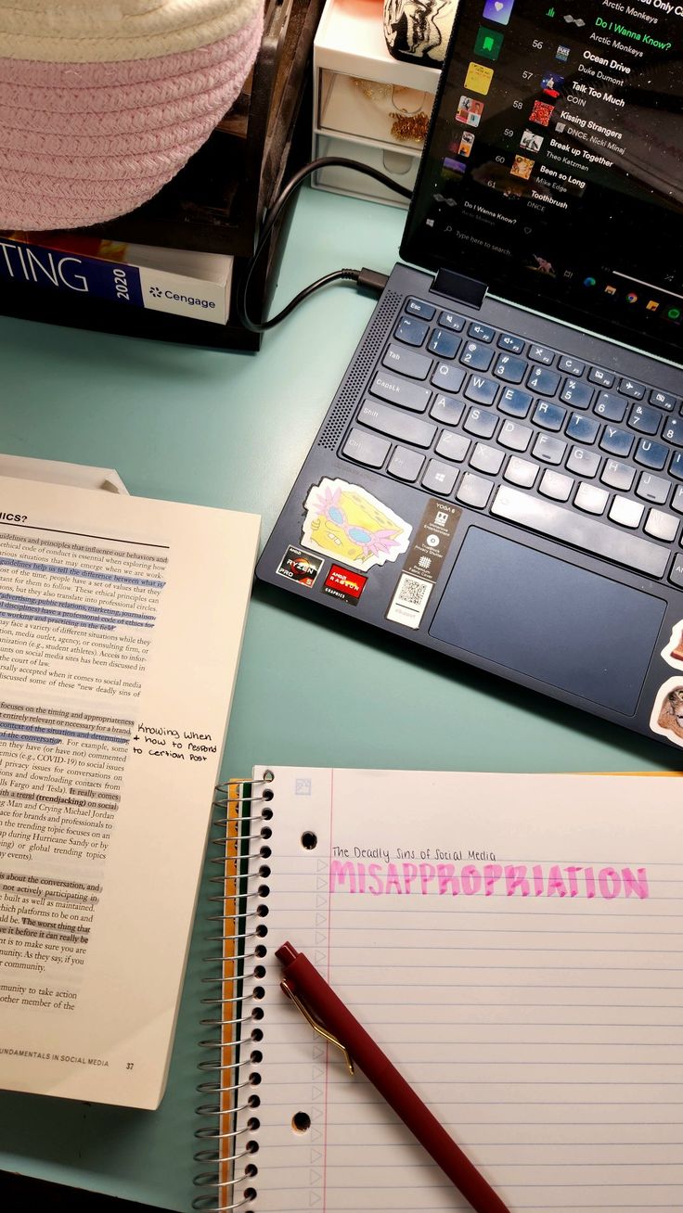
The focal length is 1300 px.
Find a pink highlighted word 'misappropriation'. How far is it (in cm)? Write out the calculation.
Location: (488, 881)
Edge pixels: (330, 876), (648, 886)
Span in the image = √((648 - 330)² + (886 - 876)²) = 318 px
Physical span ≈ 13.5 cm
Depth = focal length · physical span / span in the image = 1300 · 13.5 / 318 = 55.2 cm
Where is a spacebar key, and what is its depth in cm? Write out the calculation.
Location: (580, 531)
Edge pixels: (496, 497), (666, 564)
Span in the image = √((666 - 496)² + (564 - 497)²) = 183 px
Physical span ≈ 8.8 cm
Depth = focal length · physical span / span in the image = 1300 · 8.8 / 183 = 62.5 cm
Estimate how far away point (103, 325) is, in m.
0.664
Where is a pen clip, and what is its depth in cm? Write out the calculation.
Location: (318, 1025)
Edge pixels: (280, 981), (354, 1072)
Span in the image = √((354 - 280)² + (1072 - 981)²) = 117 px
Physical span ≈ 4.7 cm
Depth = focal length · physical span / span in the image = 1300 · 4.7 / 117 = 52.2 cm
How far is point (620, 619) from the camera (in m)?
0.613
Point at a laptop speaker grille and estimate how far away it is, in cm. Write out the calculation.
Location: (360, 369)
Edge pixels: (326, 446), (395, 291)
Span in the image = √((395 - 326)² + (446 - 291)²) = 170 px
Physical span ≈ 8.5 cm
Depth = focal length · physical span / span in the image = 1300 · 8.5 / 170 = 65.0 cm
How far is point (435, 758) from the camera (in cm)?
59.3
